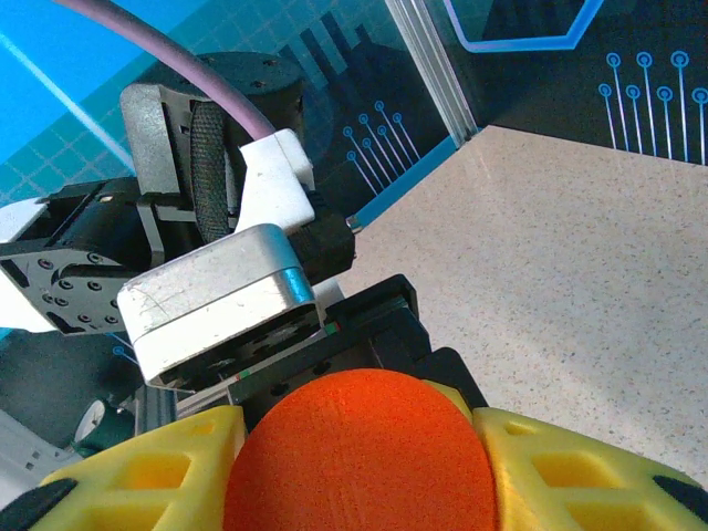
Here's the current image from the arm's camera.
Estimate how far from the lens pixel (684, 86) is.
Close to 44.0 centimetres.
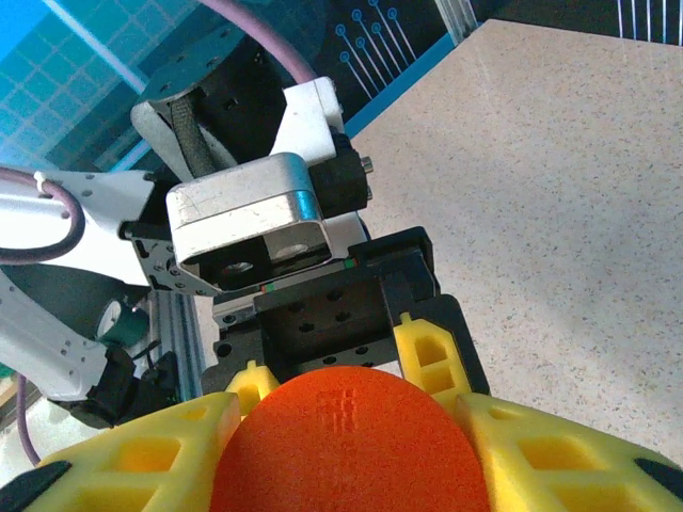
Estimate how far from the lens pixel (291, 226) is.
Close to 11.1 centimetres.
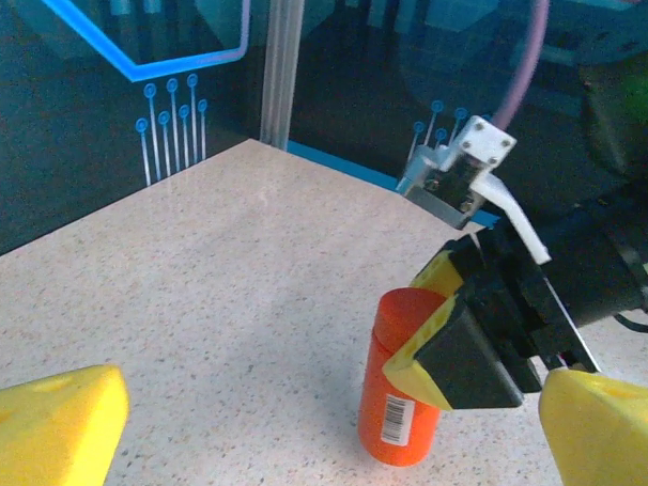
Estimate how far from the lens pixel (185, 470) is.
Close to 28.4 centimetres.
